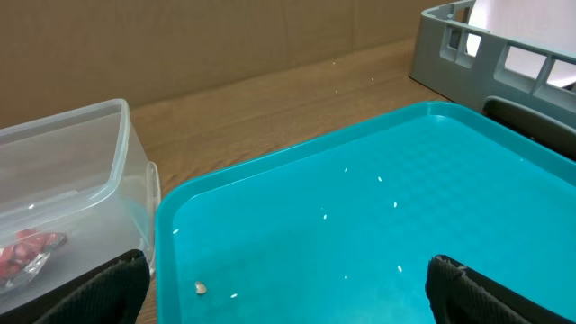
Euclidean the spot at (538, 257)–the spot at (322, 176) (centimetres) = 20.7
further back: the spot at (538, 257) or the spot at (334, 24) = spot at (334, 24)
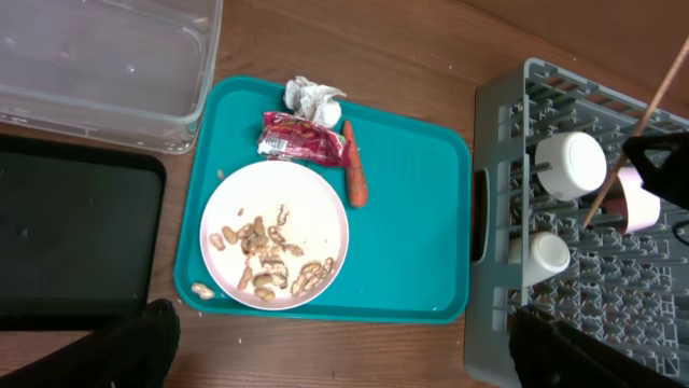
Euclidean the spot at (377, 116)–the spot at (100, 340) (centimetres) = 49.8
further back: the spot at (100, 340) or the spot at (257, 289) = spot at (257, 289)
